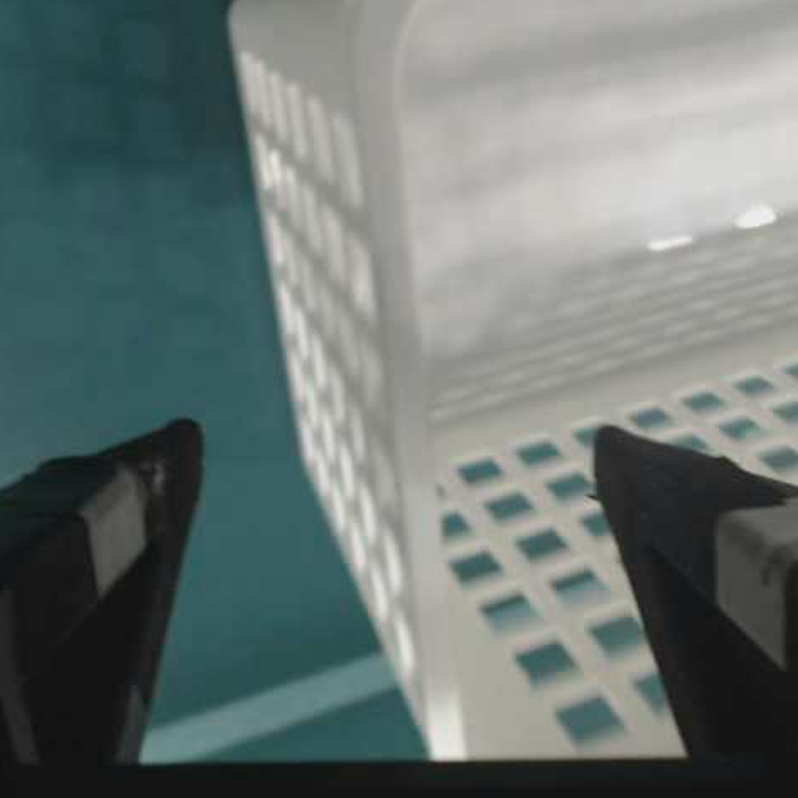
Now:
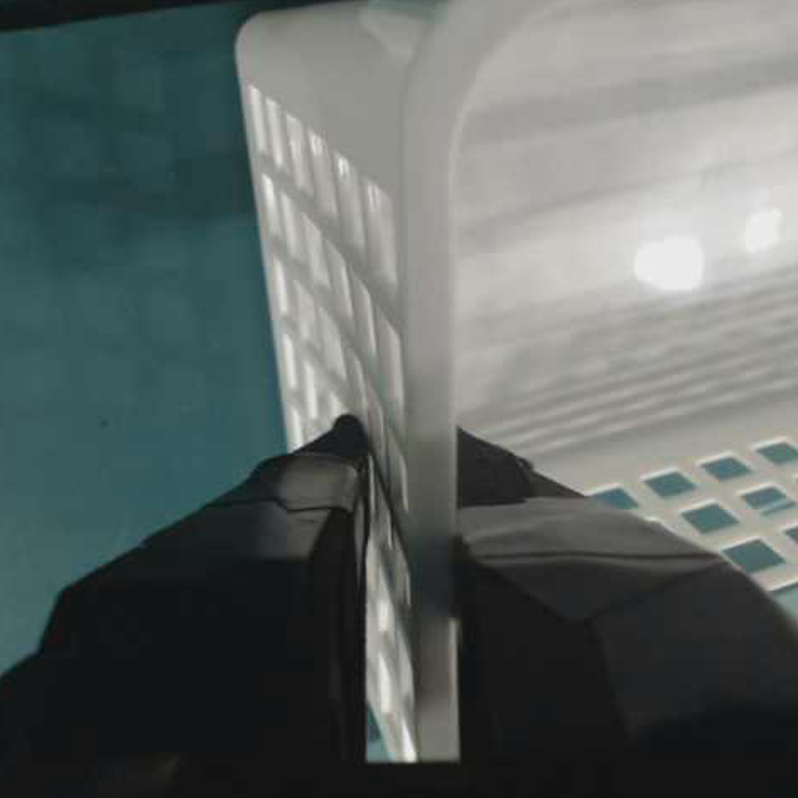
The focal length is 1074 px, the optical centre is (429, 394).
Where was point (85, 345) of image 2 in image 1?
[109, 275]
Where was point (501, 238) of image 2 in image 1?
[492, 182]
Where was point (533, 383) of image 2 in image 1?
[523, 320]
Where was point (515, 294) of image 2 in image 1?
[505, 235]
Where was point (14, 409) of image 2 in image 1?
[45, 333]
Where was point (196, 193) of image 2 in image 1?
[211, 136]
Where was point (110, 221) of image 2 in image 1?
[133, 161]
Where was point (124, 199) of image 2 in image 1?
[145, 141]
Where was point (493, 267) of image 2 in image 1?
[484, 209]
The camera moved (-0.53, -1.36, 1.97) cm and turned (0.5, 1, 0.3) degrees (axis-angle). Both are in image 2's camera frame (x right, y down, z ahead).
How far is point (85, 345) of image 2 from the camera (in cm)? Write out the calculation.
Same point in image 1: (109, 275)
Lens distortion: small
Without the rotation = (109, 275) rotated by (-0.5, -1, -0.3) degrees = (88, 286)
Parallax in y = 286 - 345 = -59 px
Pixels from centre = 286 - 394 = -108 px
Depth = (focal length * move down - pixels from centre * move ahead) / parallax = (1074 * (-1.36) - (-108) * 1.97) / (-59) = (-1460.64 - (-212.76)) / (-59) = -1247.88 / (-59) = 21.2 cm
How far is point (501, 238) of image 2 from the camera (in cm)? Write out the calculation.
Same point in image 1: (492, 182)
Lens distortion: small
Without the rotation = (492, 182) rotated by (-0.5, -1, -0.3) degrees = (472, 192)
Parallax in y = 192 - 238 = -46 px
Pixels from centre = 192 - 394 = -202 px
Depth = (focal length * move down - pixels from centre * move ahead) / parallax = (1074 * (-1.36) - (-202) * 1.97) / (-46) = (-1460.64 - (-397.94)) / (-46) = -1062.7 / (-46) = 23.1 cm
